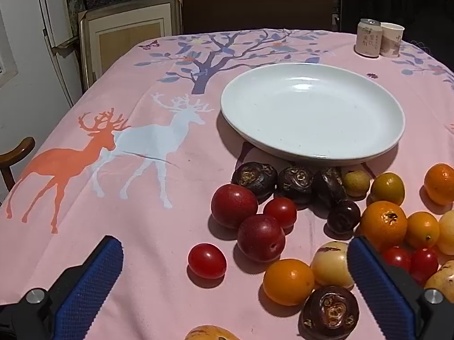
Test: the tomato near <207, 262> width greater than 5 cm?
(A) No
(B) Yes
A
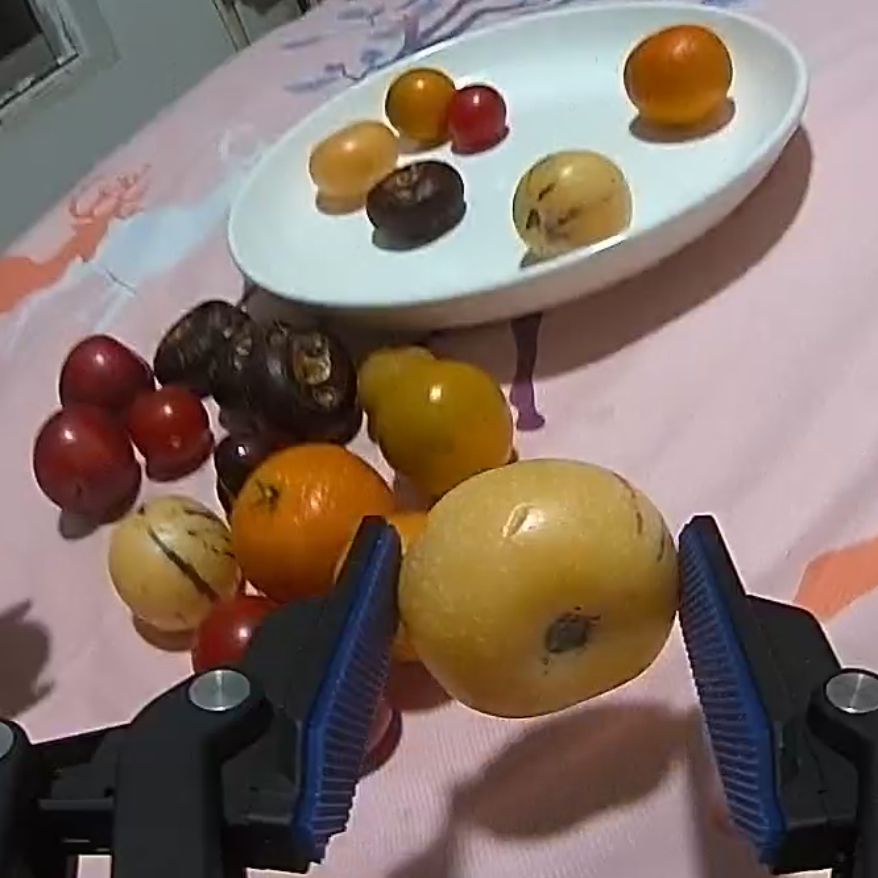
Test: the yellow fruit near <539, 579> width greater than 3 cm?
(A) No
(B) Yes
B
